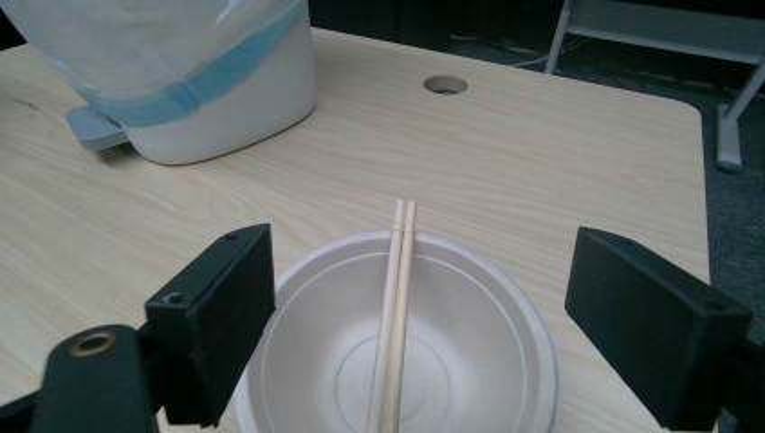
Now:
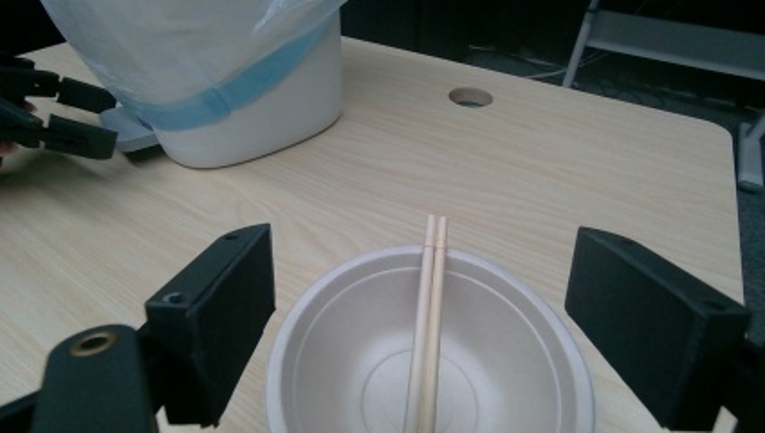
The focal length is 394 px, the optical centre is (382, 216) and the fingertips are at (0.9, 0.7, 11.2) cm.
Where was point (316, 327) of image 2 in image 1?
[286, 314]
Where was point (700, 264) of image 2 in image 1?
[669, 239]
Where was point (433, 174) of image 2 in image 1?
[407, 161]
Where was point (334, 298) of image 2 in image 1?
[304, 285]
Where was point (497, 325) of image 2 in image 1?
[466, 306]
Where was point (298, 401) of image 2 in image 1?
[267, 388]
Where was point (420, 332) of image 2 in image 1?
[386, 318]
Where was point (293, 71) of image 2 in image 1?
[260, 62]
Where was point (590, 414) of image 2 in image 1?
[553, 386]
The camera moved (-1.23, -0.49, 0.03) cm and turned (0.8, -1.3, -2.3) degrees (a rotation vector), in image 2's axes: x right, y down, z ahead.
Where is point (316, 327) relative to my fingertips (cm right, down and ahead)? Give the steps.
In image 1: (286, 314)
Lens distortion: small
With the camera's turn undone = (286, 314) rotated by (-0.8, 1.3, 2.3) degrees = (291, 316)
Disparity in x = 291 - 316 = -25 px
Pixels from centre = 291 - 382 = -91 px
Depth = (focal length · move right - pixels from centre · move ahead) / disparity = (394 · (-1.23) - (-91) · 0.03) / (-25) = (-484.62 - (-2.73)) / (-25) = -481.89 / (-25) = 19.3 cm
Right of the camera = (x - centre x) · depth / focal length = (316 - 382) · 19.3 / 394 = -3.2 cm
Down from the camera = (y - centre y) · depth / focal length = (327 - 216) · 19.3 / 394 = 5.4 cm
From the fingertips = (right, down, depth) - fingertips = (-3.2, 5.4, 19.3) - (0.9, 0.7, 11.2) = (-4.1, 4.7, 8.1) cm
Would closing now pinch that exact spot? no
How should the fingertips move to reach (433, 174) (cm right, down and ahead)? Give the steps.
In image 1: (407, 161)
Lens distortion: small
With the camera's turn undone = (407, 161) rotated by (-0.8, 1.3, 2.3) degrees = (418, 168)
Disparity in x = 418 - 433 = -15 px
Pixels from centre = 418 - 382 = 36 px
Depth = (focal length · move right - pixels from centre · move ahead) / disparity = (394 · (-1.23) - 36 · 0.03) / (-15) = (-484.62 - 1.08) / (-15) = -485.7 / (-15) = 32.4 cm
Right of the camera = (x - centre x) · depth / focal length = (433 - 382) · 32.4 / 394 = 4.2 cm
Down from the camera = (y - centre y) · depth / focal length = (174 - 216) · 32.4 / 394 = -3.5 cm
From the fingertips = (right, down, depth) - fingertips = (4.2, -3.5, 32.4) - (0.9, 0.7, 11.2) = (3.3, -4.2, 21.2) cm
Would closing now pinch that exact spot? no
